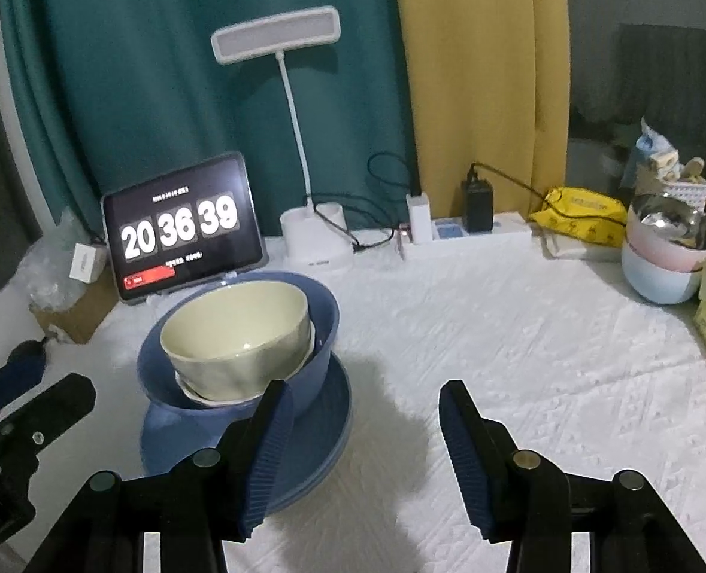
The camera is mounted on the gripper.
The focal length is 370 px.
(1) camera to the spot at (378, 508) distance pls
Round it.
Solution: Approx. 9 inches
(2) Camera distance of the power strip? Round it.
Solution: Approx. 19 inches
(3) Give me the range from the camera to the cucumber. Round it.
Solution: Not in frame
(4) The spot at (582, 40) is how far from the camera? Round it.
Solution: Approx. 21 inches
